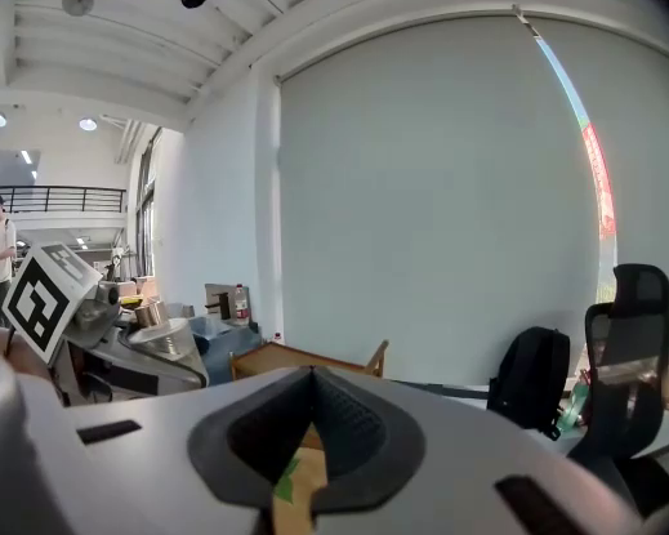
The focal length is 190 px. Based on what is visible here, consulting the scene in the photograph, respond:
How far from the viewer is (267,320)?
1.13 metres

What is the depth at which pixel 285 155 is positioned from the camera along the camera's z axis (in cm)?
120.0

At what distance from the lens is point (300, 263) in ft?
3.91

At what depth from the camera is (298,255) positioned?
1196 millimetres

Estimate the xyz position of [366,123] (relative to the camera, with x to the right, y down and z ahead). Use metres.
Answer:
(0.195, -0.802, 0.948)

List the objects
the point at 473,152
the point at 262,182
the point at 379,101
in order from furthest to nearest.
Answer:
1. the point at 262,182
2. the point at 379,101
3. the point at 473,152

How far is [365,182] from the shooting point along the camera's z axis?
3.226ft

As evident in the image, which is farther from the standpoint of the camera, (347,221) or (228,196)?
(228,196)

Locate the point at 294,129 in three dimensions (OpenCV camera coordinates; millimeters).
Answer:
(-253, -949, 1156)

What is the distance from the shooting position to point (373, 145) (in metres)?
0.95

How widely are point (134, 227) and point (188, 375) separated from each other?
6.51 meters

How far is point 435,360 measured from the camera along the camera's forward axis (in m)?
0.88

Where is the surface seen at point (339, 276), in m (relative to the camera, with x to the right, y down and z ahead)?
(0.029, 0.050, 1.082)

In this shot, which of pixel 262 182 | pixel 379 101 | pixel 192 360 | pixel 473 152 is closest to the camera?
pixel 192 360

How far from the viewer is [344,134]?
1.01 meters

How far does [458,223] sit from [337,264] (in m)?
0.64

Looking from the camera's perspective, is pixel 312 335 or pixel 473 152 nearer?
pixel 473 152

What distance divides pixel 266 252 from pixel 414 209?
859 mm

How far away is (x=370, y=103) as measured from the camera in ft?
3.04

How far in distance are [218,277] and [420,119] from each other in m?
1.62

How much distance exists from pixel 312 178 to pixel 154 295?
2904 mm

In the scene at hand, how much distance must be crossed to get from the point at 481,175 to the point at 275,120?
4.470ft

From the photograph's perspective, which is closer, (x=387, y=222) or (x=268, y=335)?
(x=387, y=222)
